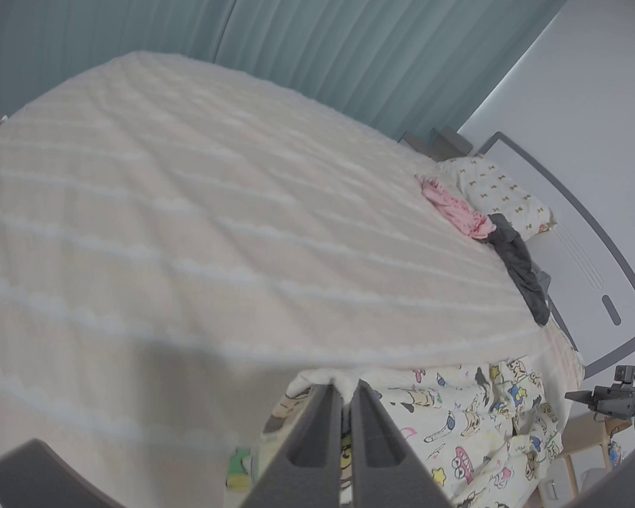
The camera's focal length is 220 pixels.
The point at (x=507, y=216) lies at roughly 85.8 centimeters from the camera.
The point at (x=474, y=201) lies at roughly 95.9 centimeters from the camera.
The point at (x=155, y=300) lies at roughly 17.9 centimeters from the camera.
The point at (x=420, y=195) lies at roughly 68.8 centimeters from the camera.
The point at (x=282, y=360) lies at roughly 19.7 centimeters from the camera.
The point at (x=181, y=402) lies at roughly 13.9 centimeters from the camera.
